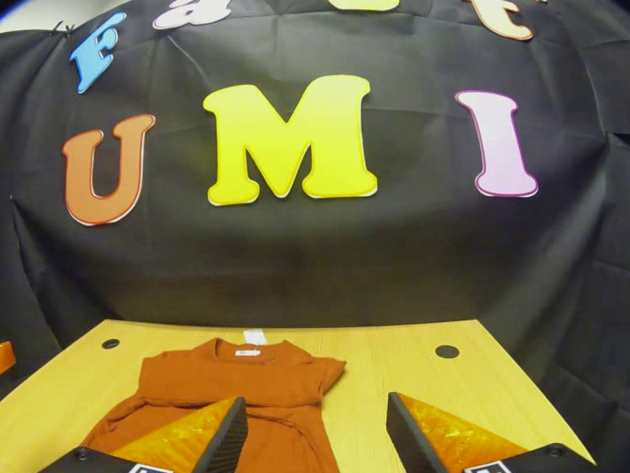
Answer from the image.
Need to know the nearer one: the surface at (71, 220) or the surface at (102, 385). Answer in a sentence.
Weighing the surface at (71, 220) against the surface at (102, 385) for camera distance, the nearer is the surface at (102, 385).
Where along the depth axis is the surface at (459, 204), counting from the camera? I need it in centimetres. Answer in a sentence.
The distance between the lens and the surface at (459, 204) is 61.8 cm.
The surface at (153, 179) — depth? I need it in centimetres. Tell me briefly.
The surface at (153, 179) is at a depth of 64.5 cm.
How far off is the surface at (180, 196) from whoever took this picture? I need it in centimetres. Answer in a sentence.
From the lens, the surface at (180, 196) is about 64.7 cm away.
